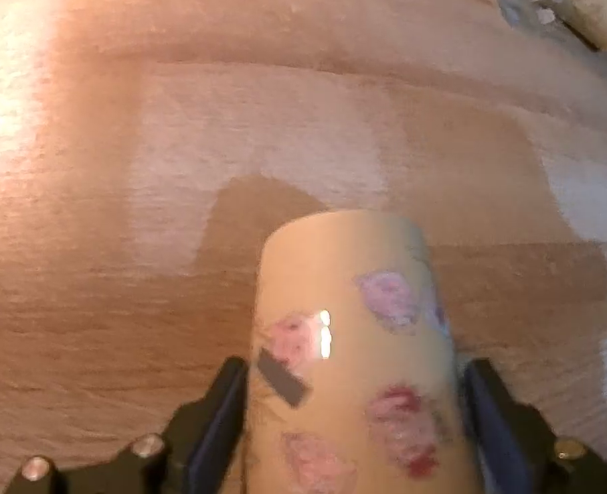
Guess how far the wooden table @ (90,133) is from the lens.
0.150 meters
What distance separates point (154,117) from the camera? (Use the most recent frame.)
0.160 meters
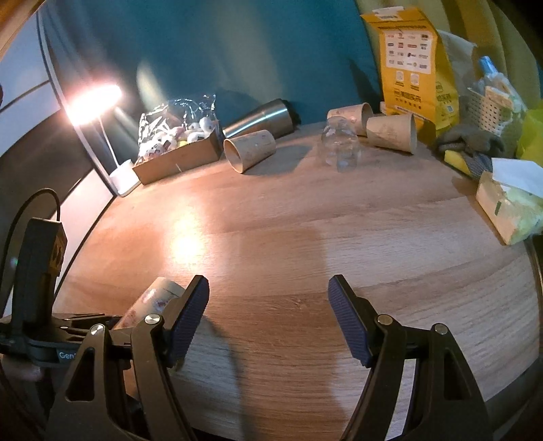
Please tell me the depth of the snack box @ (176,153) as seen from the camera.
0.442 meters
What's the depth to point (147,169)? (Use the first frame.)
0.151 meters
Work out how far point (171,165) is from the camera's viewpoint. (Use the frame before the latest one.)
0.154 meters
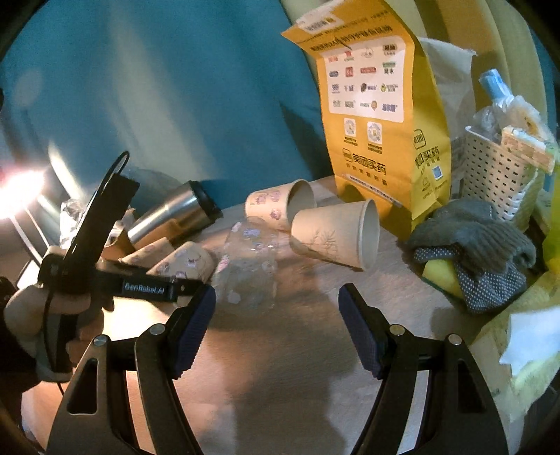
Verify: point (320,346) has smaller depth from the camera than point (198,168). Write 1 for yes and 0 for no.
1
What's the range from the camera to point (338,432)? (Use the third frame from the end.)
0.075 meters
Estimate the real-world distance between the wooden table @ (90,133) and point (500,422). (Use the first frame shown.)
0.173 meters
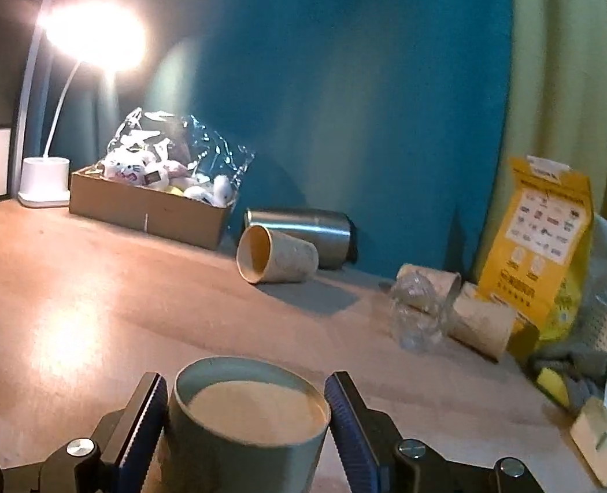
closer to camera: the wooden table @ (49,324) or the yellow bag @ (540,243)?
The wooden table
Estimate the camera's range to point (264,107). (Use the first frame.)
0.175 meters
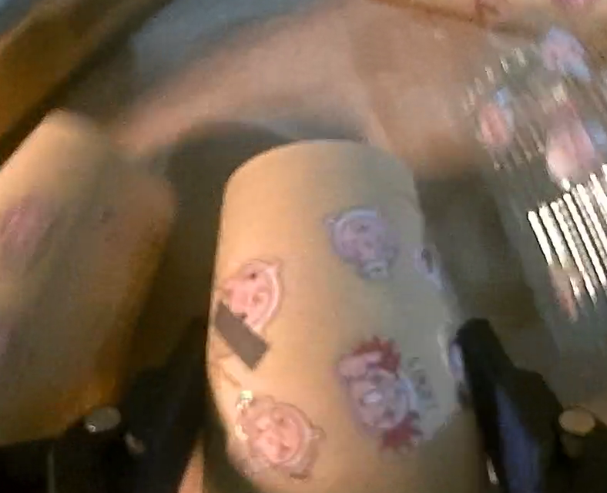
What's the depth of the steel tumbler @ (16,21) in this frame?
0.110 meters
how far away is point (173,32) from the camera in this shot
0.176 meters
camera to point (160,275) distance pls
0.147 meters
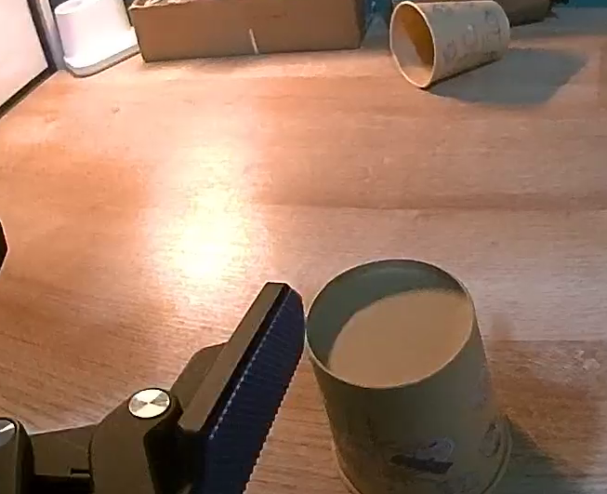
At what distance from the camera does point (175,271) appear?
0.336 meters
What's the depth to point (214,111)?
0.479 meters
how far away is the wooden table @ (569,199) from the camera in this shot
0.305 meters
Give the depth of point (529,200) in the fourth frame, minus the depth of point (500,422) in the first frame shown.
0.369 meters
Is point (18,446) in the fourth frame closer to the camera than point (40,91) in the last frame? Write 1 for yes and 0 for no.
1
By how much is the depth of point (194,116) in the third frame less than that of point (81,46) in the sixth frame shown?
0.305 meters
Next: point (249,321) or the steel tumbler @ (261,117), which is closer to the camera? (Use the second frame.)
Point (249,321)
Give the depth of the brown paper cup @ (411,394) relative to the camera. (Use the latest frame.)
0.155 meters
